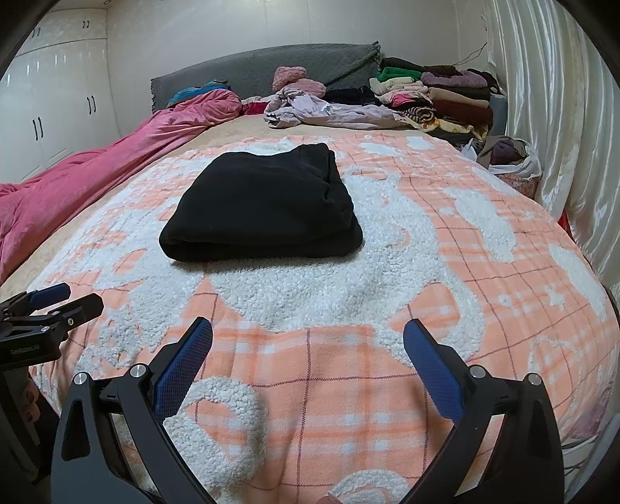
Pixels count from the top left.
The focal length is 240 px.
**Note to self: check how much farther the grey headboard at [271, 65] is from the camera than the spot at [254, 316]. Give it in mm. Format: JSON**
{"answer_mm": 1354}

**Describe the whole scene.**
A gripper is held over a bed spread with a fluffy, patterned orange and white blanket, with a folded black cloth resting on it. Piles of clothes and fabric sit toward the far end of the bed. White cabinets stand on the left and pale, shiny curtains hang on the right.

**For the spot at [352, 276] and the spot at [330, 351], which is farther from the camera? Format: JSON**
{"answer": "spot at [352, 276]"}

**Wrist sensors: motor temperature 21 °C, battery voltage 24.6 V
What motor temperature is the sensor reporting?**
21 °C

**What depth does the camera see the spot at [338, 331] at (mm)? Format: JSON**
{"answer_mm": 161}

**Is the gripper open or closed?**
The gripper is open, with its two fingers apart.

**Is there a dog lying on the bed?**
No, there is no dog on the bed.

